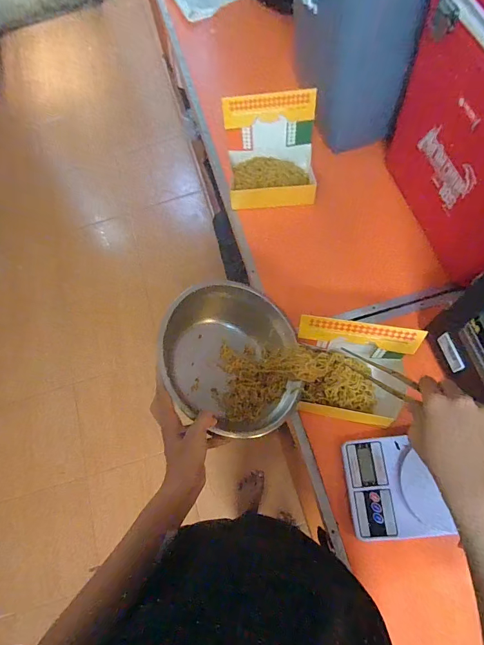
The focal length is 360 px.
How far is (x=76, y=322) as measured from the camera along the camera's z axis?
1739 mm

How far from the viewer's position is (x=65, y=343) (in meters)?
1.685

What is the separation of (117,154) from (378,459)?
6.595ft

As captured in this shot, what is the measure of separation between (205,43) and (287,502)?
1469 mm

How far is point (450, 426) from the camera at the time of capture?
13.92 inches

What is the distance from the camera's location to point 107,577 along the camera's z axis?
36.8 centimetres

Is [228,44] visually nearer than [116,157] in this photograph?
Yes

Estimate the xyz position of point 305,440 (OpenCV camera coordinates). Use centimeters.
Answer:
(10.9, 20.6, 60.6)

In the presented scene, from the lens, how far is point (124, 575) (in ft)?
1.223

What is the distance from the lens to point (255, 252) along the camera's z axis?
0.805 meters

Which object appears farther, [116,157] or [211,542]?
[116,157]

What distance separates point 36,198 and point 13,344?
0.736m

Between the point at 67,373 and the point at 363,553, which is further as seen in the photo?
the point at 67,373

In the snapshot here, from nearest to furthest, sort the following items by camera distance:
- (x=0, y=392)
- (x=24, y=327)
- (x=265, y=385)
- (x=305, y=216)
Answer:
1. (x=265, y=385)
2. (x=305, y=216)
3. (x=0, y=392)
4. (x=24, y=327)

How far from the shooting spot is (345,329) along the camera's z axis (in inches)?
20.79

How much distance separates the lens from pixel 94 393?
152.8 cm

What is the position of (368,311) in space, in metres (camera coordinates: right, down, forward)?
(0.243, -0.018, 0.700)

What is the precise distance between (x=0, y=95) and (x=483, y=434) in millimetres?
2888

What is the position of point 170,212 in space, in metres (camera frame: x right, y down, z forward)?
(-0.354, -0.535, 1.885)

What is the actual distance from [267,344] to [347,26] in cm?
52.7

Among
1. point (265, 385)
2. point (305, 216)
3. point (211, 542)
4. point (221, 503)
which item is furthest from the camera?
point (221, 503)

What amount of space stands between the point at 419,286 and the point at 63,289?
1.652 m

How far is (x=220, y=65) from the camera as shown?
1131 millimetres
